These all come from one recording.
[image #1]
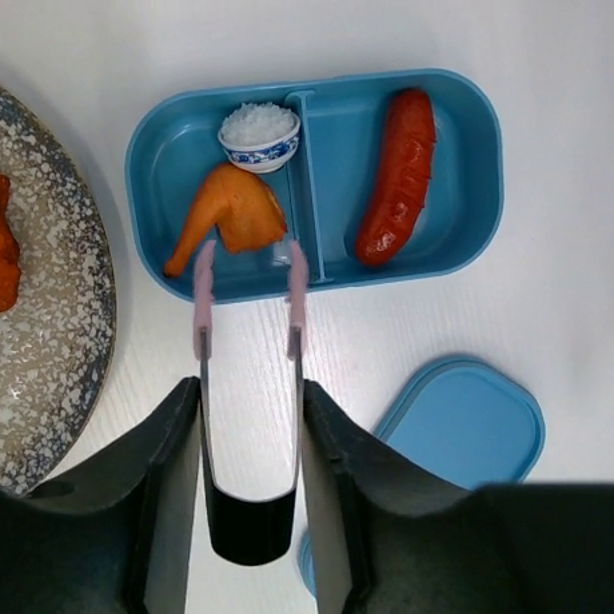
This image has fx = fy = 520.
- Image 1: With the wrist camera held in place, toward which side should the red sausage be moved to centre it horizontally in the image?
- left
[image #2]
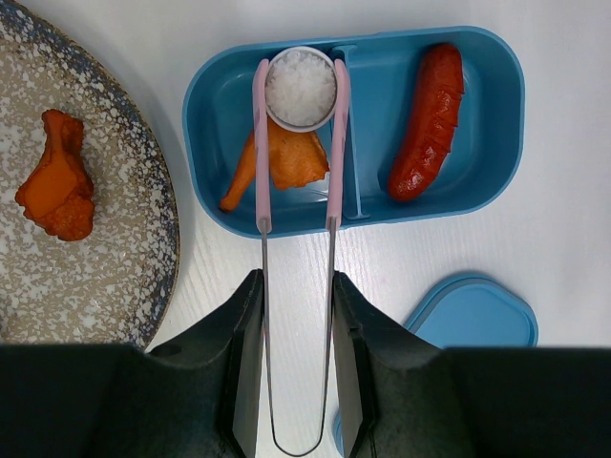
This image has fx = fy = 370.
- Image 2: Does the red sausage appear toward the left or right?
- right
